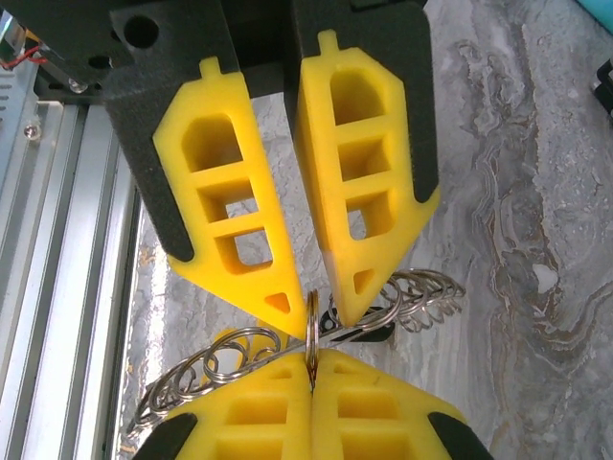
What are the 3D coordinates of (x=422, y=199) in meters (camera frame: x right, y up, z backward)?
(0.025, 0.007, -0.083)

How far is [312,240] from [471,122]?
172mm

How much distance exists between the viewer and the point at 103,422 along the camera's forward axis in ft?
0.732

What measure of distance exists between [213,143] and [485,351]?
0.240m

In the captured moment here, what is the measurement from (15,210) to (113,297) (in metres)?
0.099

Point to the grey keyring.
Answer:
[421, 292]

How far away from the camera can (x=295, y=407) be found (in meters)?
0.066

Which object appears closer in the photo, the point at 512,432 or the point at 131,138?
the point at 131,138

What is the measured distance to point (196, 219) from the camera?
7.7 centimetres

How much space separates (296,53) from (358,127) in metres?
0.019

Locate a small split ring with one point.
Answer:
[311, 321]

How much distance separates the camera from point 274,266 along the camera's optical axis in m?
0.082

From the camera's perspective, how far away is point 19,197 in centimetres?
26.7

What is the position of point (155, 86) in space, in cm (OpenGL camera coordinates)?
(-2.8, 2.6, -6.8)

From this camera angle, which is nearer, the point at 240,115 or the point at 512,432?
the point at 240,115

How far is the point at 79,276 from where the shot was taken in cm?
25.2

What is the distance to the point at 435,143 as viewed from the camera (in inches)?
3.12

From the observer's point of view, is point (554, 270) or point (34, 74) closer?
point (554, 270)

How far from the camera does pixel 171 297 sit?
0.250 metres
